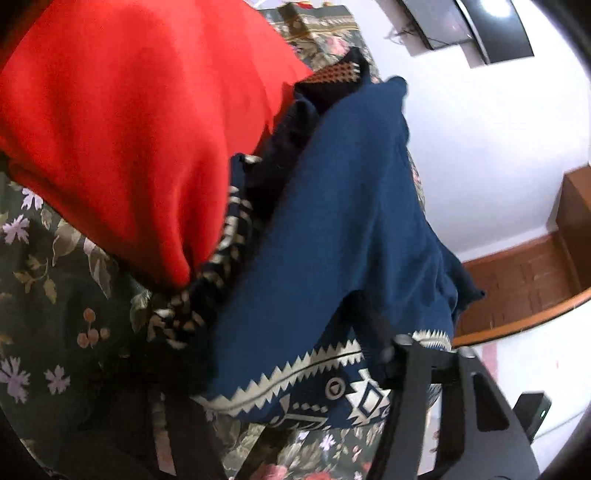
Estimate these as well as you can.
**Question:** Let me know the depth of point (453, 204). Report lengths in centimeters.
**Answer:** Roughly 145.4 centimeters.

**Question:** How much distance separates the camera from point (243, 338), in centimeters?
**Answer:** Point (243, 338) sits about 6.2 centimeters away.

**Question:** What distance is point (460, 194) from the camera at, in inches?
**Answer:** Point (460, 194) sits about 53.7 inches away.

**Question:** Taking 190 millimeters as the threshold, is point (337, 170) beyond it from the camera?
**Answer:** No

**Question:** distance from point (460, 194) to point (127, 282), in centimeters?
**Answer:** Best guess: 186.5 centimeters.

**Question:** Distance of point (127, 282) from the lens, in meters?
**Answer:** Its depth is about 0.072 meters.

